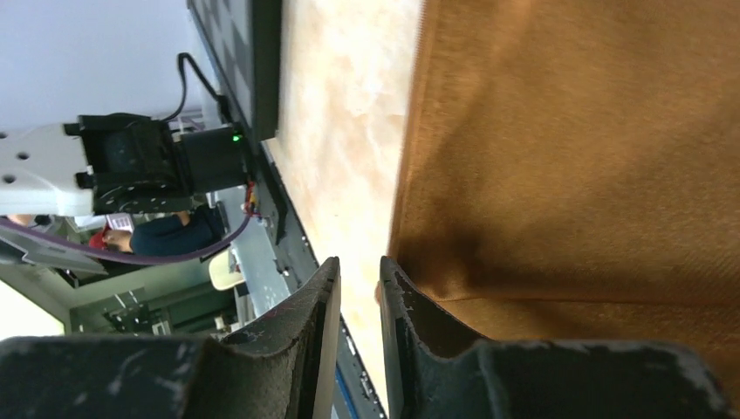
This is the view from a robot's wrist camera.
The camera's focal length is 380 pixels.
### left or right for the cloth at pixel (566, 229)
Right

